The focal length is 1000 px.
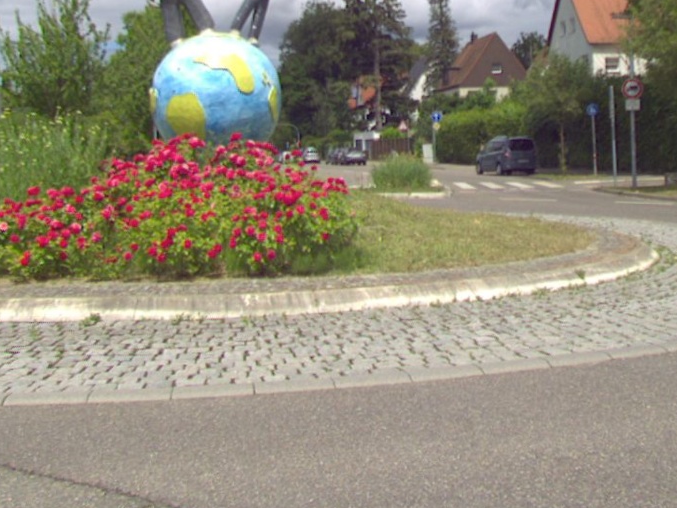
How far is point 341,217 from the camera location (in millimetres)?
10041

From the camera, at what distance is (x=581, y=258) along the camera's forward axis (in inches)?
428

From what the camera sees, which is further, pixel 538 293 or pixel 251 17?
pixel 251 17

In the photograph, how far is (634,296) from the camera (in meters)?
9.34

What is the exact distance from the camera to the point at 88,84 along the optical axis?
109ft

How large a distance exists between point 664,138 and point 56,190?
29614 millimetres

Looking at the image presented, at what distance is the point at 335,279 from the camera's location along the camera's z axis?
359 inches

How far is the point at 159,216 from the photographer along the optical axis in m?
10.4

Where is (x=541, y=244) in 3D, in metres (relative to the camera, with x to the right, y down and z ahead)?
(2.43, -0.12, 11.89)

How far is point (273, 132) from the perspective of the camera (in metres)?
12.1

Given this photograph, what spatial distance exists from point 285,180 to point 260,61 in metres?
2.94

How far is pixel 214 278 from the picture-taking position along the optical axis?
9.47m

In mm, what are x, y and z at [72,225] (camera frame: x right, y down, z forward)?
(-2586, -285, 9837)

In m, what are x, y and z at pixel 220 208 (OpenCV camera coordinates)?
(-1.17, -0.45, 10.07)

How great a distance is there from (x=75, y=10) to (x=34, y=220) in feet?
80.8

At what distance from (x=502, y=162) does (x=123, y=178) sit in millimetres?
35278

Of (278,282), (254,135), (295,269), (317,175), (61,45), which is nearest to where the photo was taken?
(278,282)

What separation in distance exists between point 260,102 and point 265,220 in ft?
14.8

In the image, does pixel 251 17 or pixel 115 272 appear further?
pixel 251 17

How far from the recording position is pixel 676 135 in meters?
36.0

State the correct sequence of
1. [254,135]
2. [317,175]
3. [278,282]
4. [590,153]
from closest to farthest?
[278,282] < [317,175] < [254,135] < [590,153]

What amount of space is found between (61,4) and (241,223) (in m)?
25.8

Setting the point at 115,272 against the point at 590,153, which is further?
the point at 590,153
